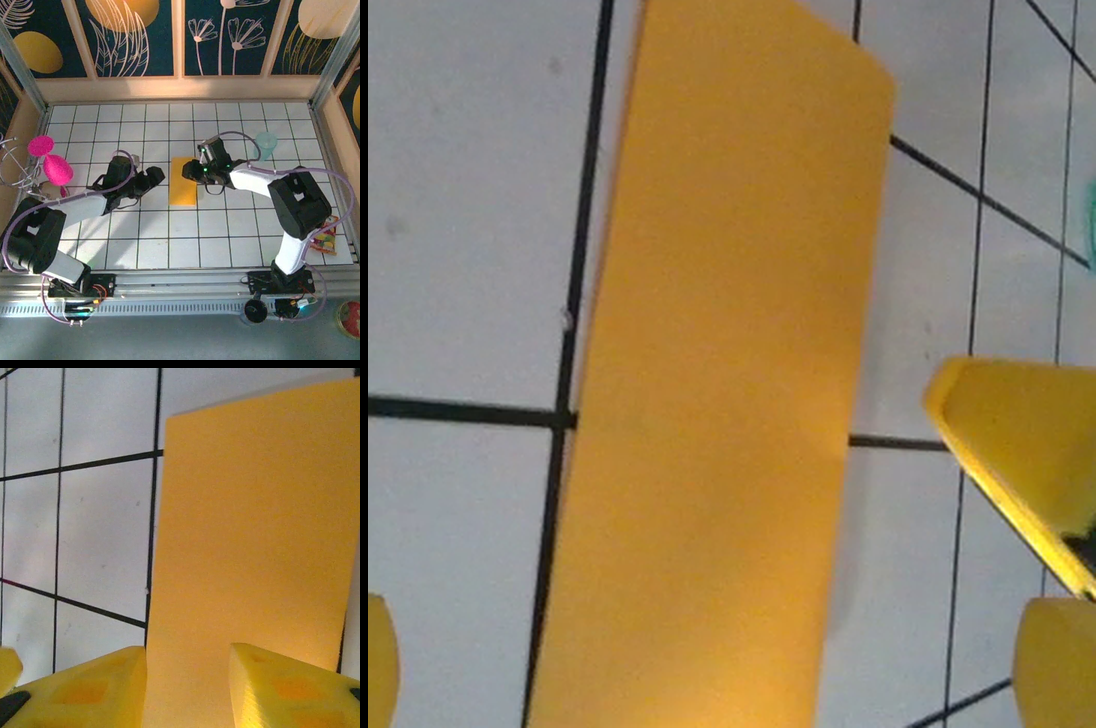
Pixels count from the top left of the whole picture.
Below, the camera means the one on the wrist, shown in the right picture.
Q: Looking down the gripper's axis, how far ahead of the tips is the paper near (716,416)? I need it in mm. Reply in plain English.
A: Looks like 107 mm.
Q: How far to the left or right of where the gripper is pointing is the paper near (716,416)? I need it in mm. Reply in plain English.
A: Approximately 4 mm right.
